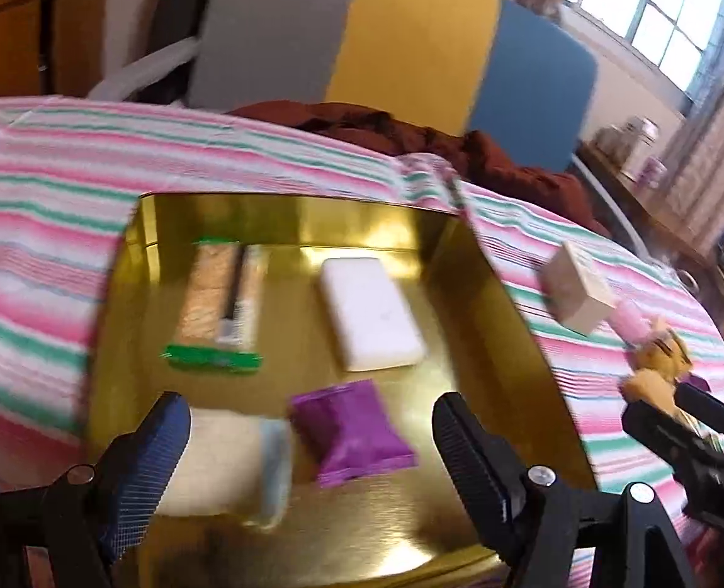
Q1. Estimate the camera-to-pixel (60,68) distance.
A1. Around 0.757 m.

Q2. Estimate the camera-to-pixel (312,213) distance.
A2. Around 0.312 m.

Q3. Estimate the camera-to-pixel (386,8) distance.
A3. Around 0.786 m.

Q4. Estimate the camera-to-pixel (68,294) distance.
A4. Around 0.225 m.

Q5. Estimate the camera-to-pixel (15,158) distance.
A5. Around 0.300 m.

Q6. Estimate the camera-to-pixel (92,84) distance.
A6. Around 0.997 m.

